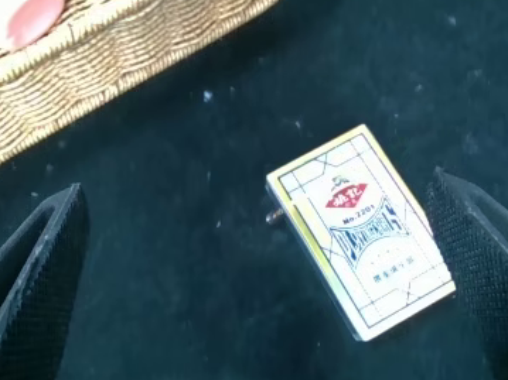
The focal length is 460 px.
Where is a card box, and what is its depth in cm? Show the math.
Location: (362, 232)
Edge pixels: (314, 150), (413, 314)
Apparent span = √((413 - 314)² + (314 - 150)²) = 192 px
Actual span ≈ 9.6 cm
Depth = focal length × actual span / apparent span = 460 × 9.6 / 192 = 23.0 cm
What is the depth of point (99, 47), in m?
0.235
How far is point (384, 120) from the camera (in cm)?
26.6
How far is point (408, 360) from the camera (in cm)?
23.2
